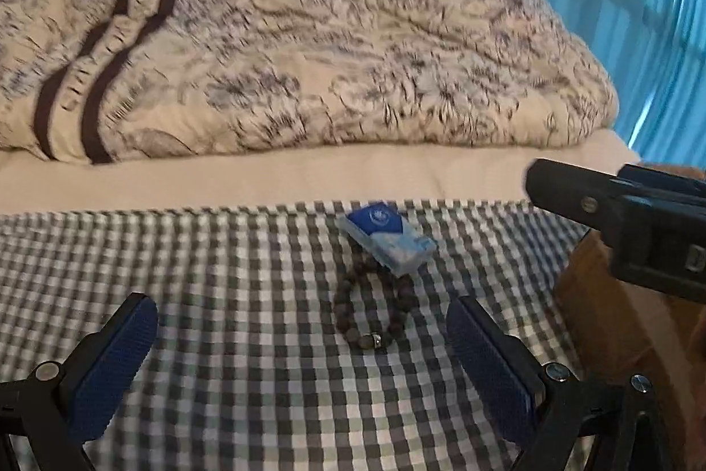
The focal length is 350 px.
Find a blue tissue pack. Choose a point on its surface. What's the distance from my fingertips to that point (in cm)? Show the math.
Where the fingertips would meet: pixel (300, 289), depth ~ 13.1 cm
Blue tissue pack: pixel (376, 227), depth ~ 30.2 cm
Ahead = object depth - fingertip depth = 30.2 - 13.1 = 17.1 cm
Right of the fingertips ~ 6.6 cm
Down from the fingertips ~ -0.9 cm
Distance = sqrt(ahead**2 + right**2 + down**2) = sqrt(17.1**2 + 6.6**2 + (-0.9)**2) = 18.4 cm
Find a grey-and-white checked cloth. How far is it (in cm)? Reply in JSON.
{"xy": [252, 430], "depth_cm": 19.1}
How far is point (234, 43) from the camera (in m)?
0.54
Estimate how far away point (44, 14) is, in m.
0.49
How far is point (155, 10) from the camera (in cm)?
56.0
